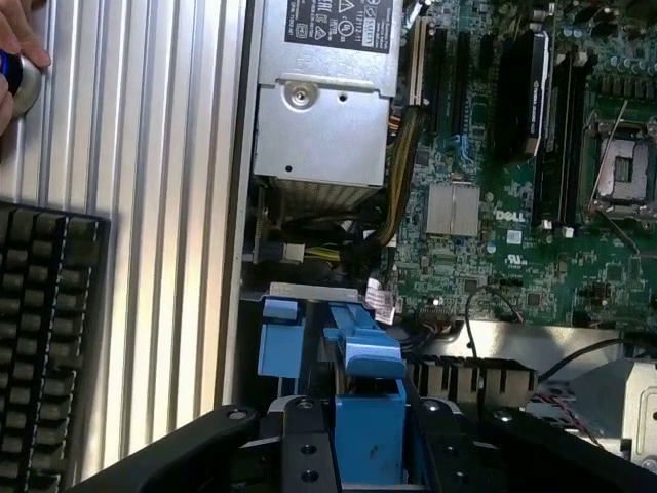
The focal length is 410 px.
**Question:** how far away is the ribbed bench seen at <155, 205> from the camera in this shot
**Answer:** Looks like 14 inches.

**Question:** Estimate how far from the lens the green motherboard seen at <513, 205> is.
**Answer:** Its depth is about 14 inches.

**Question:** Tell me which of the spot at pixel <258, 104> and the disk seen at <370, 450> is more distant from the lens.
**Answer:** The farther one is the spot at pixel <258, 104>.

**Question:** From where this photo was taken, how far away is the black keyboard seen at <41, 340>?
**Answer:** It's roughly 13 inches from the lens.

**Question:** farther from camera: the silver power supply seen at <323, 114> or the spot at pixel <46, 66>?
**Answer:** The spot at pixel <46, 66> is farther.

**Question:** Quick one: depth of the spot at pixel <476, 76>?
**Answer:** Estimated at 14 inches.

